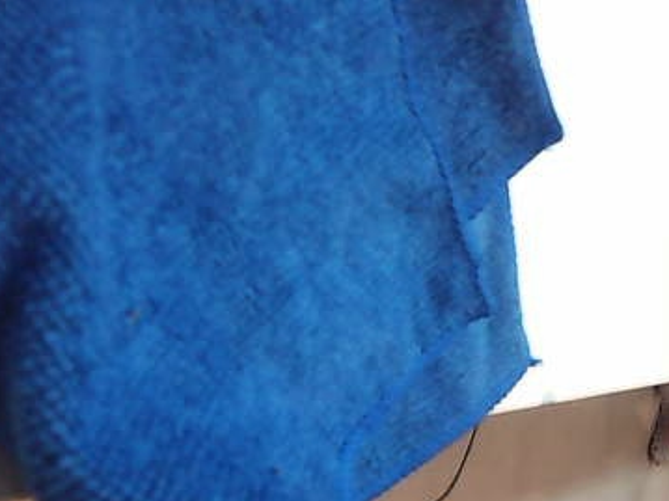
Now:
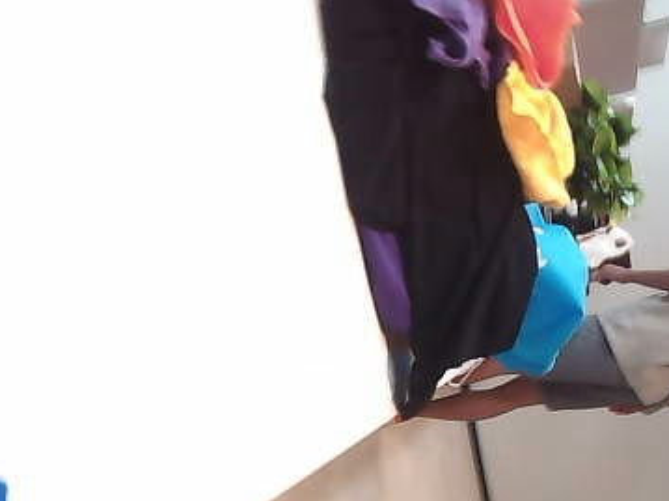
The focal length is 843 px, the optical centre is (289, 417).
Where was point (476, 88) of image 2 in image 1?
out of view
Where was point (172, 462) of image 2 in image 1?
[647, 286]
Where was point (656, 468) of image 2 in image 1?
out of view
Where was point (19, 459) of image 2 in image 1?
[562, 210]
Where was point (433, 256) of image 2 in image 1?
out of view
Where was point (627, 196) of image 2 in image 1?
out of view
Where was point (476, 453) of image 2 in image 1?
out of view
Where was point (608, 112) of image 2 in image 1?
out of view
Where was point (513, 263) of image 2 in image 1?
out of view
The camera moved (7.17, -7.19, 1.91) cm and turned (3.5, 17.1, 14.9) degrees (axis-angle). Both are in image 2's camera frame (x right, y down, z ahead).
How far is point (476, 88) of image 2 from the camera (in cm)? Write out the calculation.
In image 1: out of view, so can't triangulate
Depth by eye: about 67.9 cm
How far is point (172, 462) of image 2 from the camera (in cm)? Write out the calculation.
In image 1: (647, 286)
Lens distortion: small
With the camera's turn undone = (647, 286) rotated by (-3.5, -17.1, -14.9) degrees = (342, 296)
Disparity in x = 342 - 172 = 170 px
Pixels from centre = 342 - 289 = 53 px
Depth = (focal length * move right - pixels from centre * move ahead) / disparity = (843 * 7.17 - 53 * 1.91) / 170 = (6044.31 - 101.23) / 170 = 5943.08 / 170 = 35.0 cm
